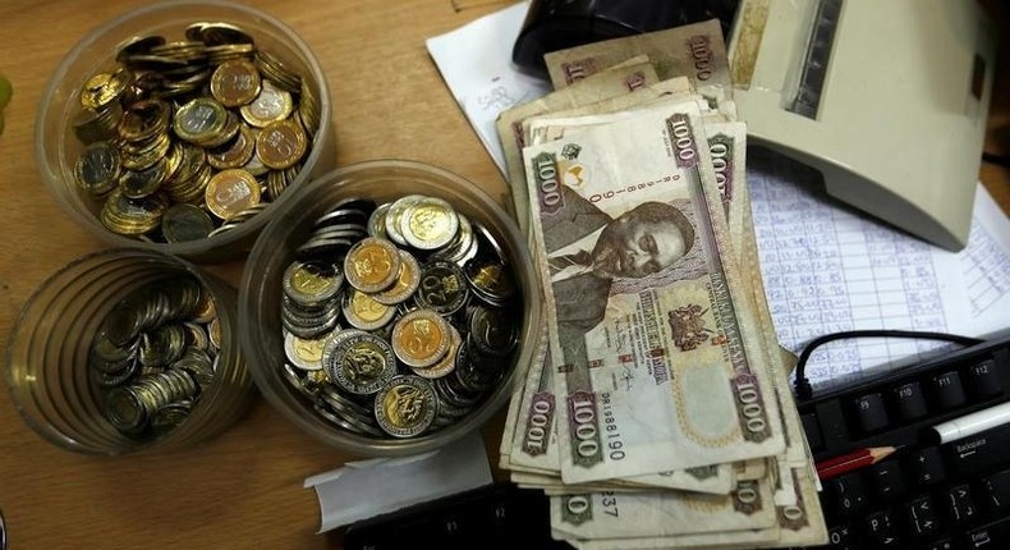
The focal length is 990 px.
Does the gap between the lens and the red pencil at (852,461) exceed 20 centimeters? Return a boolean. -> True
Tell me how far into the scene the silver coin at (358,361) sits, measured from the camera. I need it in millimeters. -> About 383 millimeters.
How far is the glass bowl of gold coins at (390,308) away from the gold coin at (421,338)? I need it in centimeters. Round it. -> I'd say 2 centimeters.
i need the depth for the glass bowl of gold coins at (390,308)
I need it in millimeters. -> It's roughly 391 millimeters from the lens.
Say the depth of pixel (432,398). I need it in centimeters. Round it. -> About 38 centimeters from the camera.
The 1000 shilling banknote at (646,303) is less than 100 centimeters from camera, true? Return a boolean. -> True
